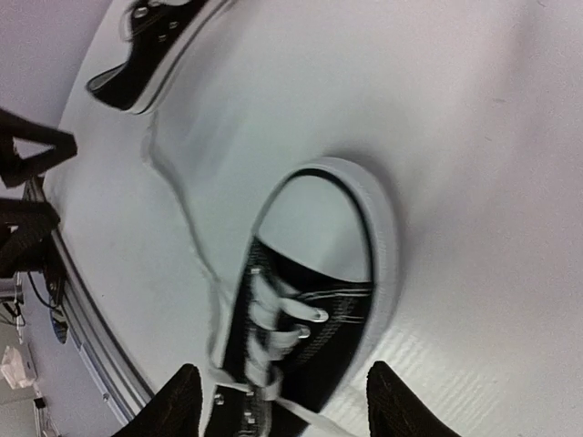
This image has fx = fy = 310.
**so is the shoe at (314, 304) left of the tool tip or what
a) No
b) Yes**
a

**For this frame, decide whether the end effector is aligned with the long white cloth shoelace at (271, 302) to within 0.5 inches.
a) No
b) Yes**
a

**Tell me how much farther the gripper must advance to line up with the long white cloth shoelace at (271, 302).
a) 1.0 inches
b) 1.6 inches
c) 3.9 inches
d) 2.5 inches**
d

**Does the TCP fall short of the shoe at (314, 304) after 1.5 inches along its heading?
a) Yes
b) No**
a

